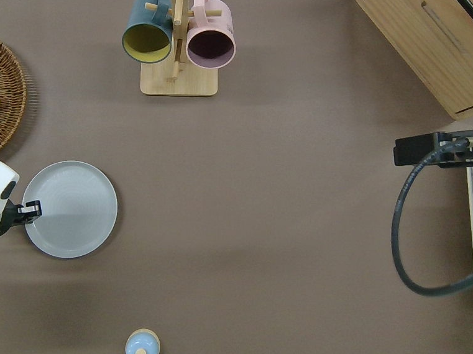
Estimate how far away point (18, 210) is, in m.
0.726
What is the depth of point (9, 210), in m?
0.699
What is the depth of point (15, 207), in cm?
72.0
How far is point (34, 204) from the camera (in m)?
0.753
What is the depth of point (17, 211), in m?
0.722
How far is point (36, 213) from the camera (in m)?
0.750
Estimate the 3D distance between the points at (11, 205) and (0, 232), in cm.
4.5
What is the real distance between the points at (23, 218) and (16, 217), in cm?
7.0
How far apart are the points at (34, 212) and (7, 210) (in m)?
0.067
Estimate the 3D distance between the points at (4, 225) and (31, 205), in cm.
7.8
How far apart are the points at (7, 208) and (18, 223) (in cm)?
7.6
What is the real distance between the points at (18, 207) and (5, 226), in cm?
4.6
